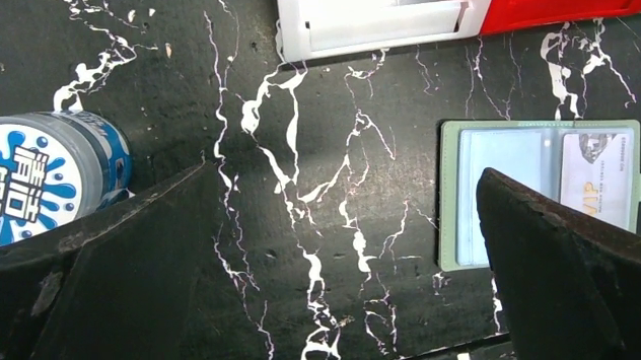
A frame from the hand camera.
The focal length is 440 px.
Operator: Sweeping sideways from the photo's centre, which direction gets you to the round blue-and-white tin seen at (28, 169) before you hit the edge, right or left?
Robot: Left.
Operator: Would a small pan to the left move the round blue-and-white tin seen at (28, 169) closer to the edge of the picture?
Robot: No.
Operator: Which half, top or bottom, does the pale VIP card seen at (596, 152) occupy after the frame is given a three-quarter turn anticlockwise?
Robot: Bottom.
